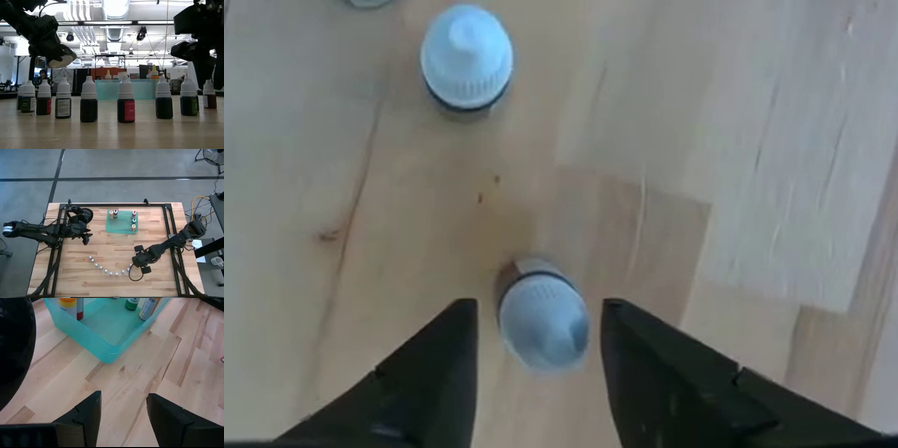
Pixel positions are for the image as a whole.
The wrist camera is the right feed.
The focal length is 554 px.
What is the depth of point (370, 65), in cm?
13.4
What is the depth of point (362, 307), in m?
0.139
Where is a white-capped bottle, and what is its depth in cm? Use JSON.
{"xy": [544, 309], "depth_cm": 10.5}
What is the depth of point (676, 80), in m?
0.138
